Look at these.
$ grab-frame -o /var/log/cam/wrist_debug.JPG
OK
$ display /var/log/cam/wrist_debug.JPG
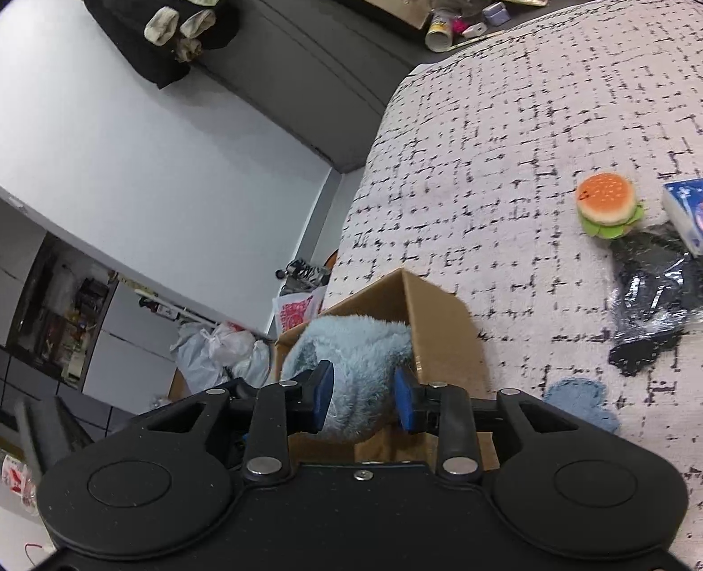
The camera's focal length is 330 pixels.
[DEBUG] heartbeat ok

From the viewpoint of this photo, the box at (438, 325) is 8.1 inches away.
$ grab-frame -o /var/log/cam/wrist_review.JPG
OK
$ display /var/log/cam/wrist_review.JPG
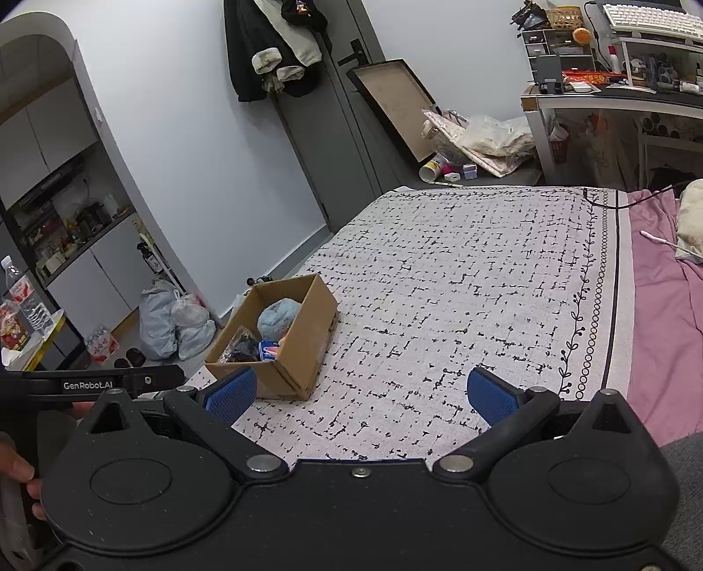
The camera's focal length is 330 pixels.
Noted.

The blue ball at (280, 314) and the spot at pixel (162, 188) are 45.9 inches apart.
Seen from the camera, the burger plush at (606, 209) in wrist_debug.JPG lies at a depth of 6.8 inches.
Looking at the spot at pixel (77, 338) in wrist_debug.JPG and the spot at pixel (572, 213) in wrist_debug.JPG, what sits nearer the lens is the spot at pixel (572, 213) in wrist_debug.JPG.
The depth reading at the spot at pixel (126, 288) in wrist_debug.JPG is 76.3 inches.
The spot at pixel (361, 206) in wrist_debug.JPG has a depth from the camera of 17.9 inches.
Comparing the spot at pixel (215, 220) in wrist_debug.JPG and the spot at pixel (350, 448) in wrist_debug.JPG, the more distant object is the spot at pixel (215, 220) in wrist_debug.JPG.
